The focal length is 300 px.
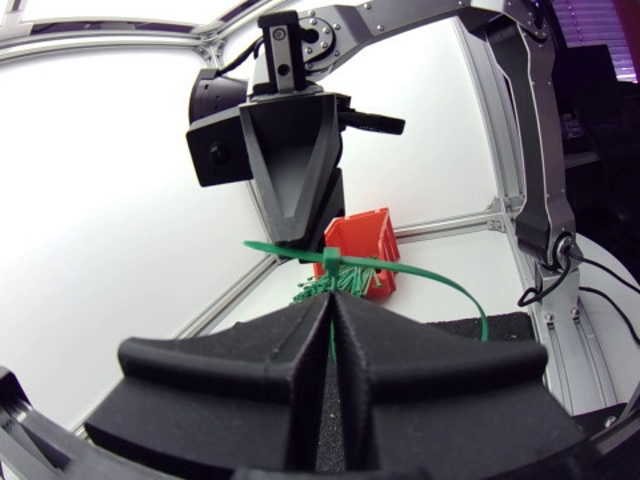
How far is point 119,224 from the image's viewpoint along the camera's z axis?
0.557m

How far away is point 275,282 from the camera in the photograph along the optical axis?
33.49 inches

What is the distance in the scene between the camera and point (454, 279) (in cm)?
55.8

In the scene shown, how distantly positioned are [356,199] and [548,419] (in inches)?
32.83

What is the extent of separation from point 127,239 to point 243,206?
16.17 inches

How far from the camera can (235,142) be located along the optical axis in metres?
0.181

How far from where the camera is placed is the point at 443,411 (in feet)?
0.120

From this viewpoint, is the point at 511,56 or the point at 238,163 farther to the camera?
the point at 511,56

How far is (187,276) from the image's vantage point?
71.0cm

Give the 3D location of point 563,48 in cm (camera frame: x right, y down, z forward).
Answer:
(170.4, -130.4, 126.6)

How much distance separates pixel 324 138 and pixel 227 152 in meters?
0.083

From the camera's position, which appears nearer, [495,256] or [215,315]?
[495,256]

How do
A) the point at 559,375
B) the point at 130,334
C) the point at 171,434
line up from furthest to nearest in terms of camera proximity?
the point at 130,334 > the point at 559,375 > the point at 171,434

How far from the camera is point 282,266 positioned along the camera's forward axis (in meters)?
0.953

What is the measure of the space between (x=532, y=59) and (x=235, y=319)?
0.763m

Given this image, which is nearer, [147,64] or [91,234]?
[91,234]

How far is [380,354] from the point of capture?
0.161 ft

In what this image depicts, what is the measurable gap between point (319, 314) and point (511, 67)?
339 millimetres

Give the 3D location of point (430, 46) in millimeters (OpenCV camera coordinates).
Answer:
(264, -465, 585)

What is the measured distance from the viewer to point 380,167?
778 millimetres

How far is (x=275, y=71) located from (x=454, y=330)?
424 millimetres

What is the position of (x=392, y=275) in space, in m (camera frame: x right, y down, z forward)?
(0.147, 0.073, 0.602)

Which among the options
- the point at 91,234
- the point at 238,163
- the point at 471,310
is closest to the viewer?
the point at 238,163
